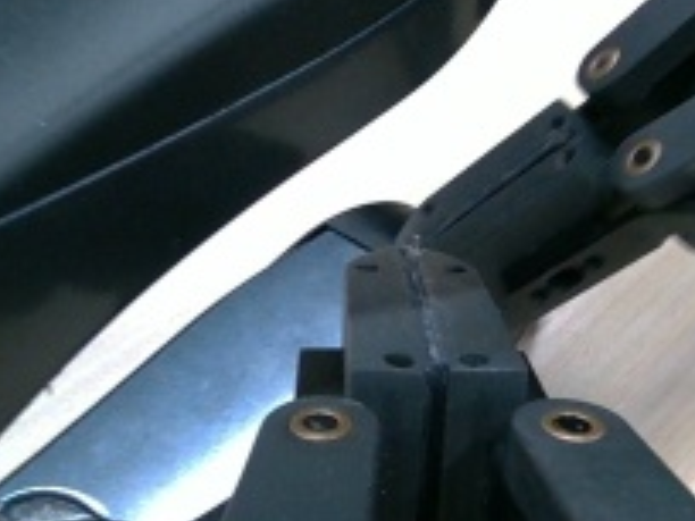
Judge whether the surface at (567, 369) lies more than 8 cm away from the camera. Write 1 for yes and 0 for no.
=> 1
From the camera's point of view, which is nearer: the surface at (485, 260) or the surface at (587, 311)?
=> the surface at (485, 260)
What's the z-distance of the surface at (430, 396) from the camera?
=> about 8.1 cm
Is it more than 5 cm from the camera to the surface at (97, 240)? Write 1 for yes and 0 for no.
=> 1
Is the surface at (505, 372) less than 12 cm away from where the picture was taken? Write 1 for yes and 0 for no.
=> 1
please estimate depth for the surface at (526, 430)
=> about 7.3 cm
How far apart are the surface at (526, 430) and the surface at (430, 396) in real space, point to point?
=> about 1.2 cm
